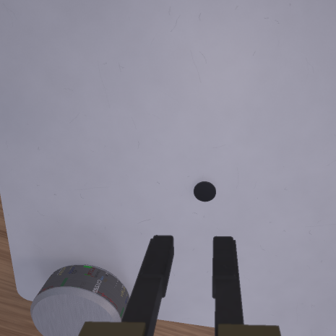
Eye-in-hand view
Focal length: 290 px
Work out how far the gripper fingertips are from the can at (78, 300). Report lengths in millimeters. 174
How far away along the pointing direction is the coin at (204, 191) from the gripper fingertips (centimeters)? 9.8
